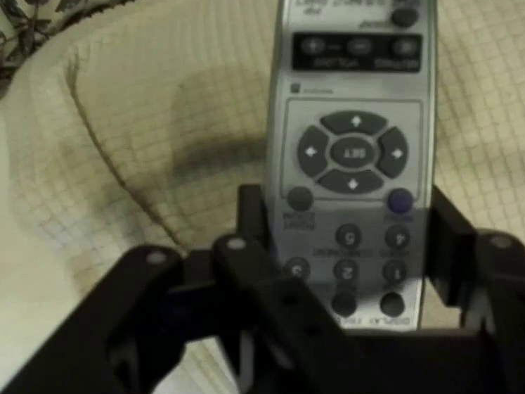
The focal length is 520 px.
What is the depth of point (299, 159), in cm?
14.4
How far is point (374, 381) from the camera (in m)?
0.074
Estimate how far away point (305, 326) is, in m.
0.089
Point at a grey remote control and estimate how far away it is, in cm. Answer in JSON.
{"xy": [353, 81], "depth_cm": 14.0}
